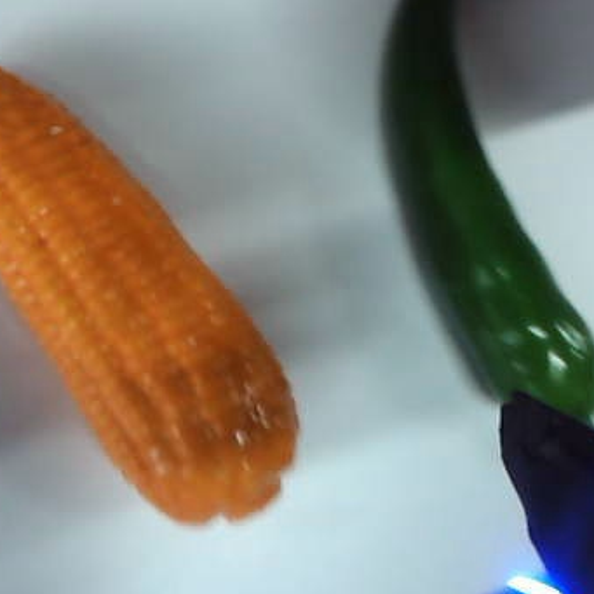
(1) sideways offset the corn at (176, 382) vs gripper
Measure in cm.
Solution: Left by 1.4 centimetres.
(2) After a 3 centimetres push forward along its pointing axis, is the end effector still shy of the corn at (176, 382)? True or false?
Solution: True.
